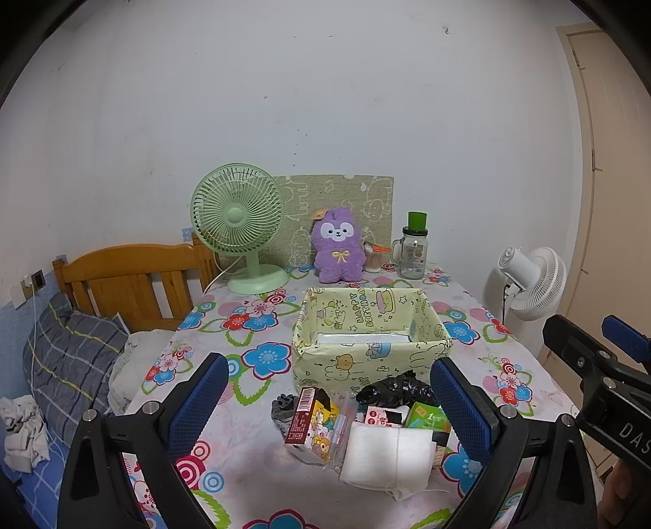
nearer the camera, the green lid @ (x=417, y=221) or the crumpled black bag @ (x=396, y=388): The crumpled black bag
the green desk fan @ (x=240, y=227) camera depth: 503 millimeters
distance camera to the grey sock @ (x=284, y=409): 241 millimeters
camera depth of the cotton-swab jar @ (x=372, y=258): 709 millimeters
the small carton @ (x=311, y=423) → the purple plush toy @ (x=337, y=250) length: 493 millimeters
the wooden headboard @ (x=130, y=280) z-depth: 716 millimeters
